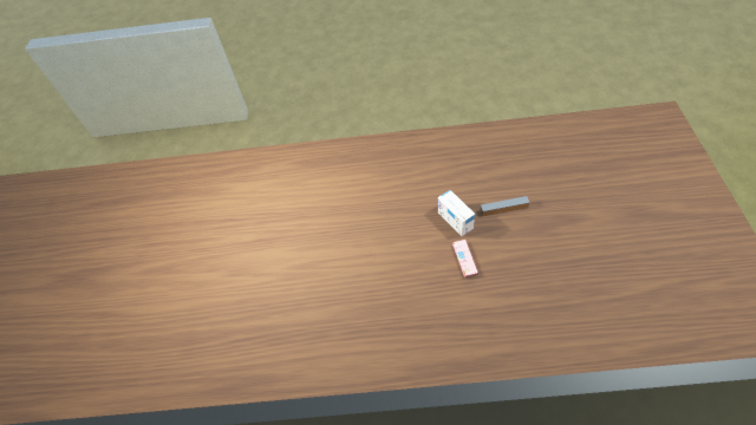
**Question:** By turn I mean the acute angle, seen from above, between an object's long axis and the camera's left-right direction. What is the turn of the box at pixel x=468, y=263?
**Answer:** 78°.

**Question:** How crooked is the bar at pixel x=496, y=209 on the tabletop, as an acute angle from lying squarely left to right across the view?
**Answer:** 9°.

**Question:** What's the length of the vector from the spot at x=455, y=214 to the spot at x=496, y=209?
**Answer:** 108 mm.

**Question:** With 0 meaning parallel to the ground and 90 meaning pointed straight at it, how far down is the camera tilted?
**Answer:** 53°.

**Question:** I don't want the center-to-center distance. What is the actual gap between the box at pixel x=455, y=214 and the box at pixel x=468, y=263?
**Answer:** 16 mm.

